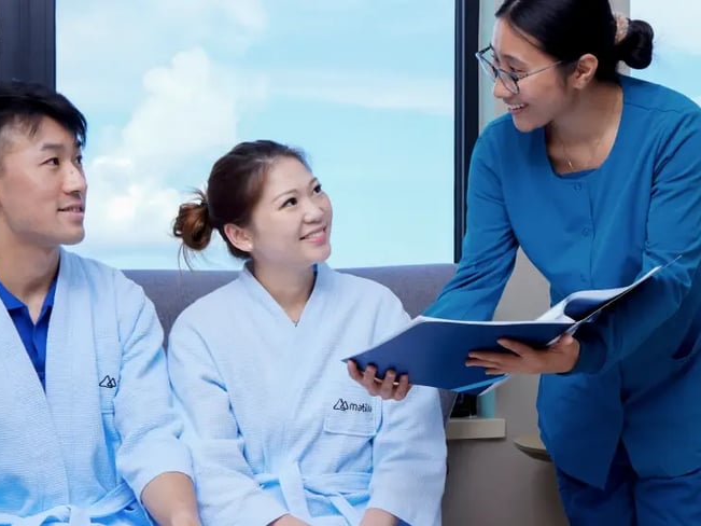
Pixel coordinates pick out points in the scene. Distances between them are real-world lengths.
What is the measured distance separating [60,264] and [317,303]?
0.45 metres

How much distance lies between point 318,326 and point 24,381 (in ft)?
1.67

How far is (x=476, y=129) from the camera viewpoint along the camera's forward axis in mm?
2759

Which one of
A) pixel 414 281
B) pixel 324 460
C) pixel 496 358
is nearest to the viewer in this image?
pixel 496 358

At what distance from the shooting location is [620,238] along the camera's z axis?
1561 mm

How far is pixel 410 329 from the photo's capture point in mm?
1348

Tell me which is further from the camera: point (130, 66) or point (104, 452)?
point (130, 66)

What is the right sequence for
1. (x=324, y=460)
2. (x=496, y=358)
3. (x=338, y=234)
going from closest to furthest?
(x=496, y=358) < (x=324, y=460) < (x=338, y=234)

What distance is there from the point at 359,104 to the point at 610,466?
1.30m

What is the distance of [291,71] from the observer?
8.66 ft

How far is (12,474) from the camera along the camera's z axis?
5.33 feet

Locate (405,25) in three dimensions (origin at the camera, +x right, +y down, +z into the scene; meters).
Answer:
(0.14, -0.61, 2.75)

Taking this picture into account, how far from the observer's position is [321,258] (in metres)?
1.87

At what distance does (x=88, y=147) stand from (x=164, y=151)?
7.0 inches

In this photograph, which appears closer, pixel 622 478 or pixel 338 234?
pixel 622 478

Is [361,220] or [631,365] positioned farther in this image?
[361,220]

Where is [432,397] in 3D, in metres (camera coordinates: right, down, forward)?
(0.14, 0.23, 1.86)

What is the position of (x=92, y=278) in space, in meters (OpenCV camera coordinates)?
(-0.44, 0.03, 1.82)

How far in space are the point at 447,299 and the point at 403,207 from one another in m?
0.95

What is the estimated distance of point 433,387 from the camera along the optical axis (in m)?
1.77

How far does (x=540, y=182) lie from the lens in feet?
5.49

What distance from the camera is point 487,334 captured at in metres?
1.38

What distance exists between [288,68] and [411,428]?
3.80ft
